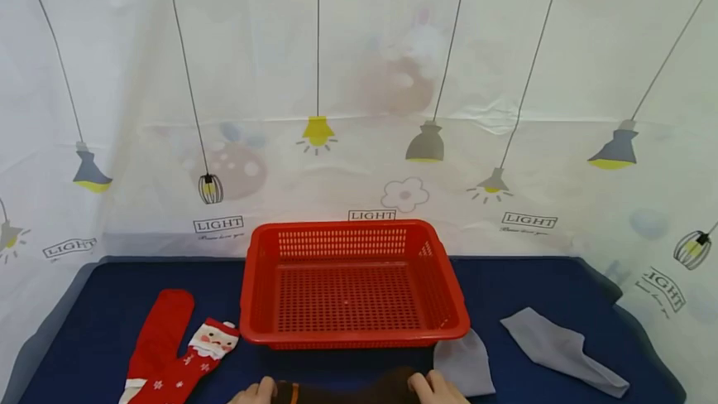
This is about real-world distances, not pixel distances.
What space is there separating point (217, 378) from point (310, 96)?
0.512 metres

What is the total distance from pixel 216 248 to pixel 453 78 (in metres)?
0.551

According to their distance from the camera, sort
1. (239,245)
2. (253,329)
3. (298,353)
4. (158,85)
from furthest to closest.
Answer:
1. (239,245)
2. (298,353)
3. (253,329)
4. (158,85)

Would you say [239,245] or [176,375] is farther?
[239,245]

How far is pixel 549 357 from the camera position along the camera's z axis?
724 mm

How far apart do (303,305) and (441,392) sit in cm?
29.6

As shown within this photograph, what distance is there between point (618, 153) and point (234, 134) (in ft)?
2.023

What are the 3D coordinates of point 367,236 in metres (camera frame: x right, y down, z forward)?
(0.015, 0.074, 0.836)

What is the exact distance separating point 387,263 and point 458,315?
214mm

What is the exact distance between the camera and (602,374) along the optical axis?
68.1cm

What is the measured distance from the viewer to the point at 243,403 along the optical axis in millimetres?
526

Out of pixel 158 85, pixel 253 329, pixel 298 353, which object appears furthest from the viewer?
pixel 298 353

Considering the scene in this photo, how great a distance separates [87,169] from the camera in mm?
610

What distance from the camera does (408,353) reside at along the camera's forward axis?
2.321 feet

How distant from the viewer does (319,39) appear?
564 mm

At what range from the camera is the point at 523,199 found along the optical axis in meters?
0.800

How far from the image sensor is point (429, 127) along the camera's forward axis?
69.8 centimetres

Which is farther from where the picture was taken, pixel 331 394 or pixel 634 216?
pixel 634 216

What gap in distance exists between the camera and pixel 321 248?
2.731 ft

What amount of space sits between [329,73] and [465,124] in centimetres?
24.0

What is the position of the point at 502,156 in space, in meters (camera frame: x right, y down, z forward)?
(0.236, -0.085, 0.728)

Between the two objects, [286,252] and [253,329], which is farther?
[286,252]

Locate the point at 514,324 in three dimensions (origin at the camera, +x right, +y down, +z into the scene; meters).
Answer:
(0.260, 0.230, 0.770)
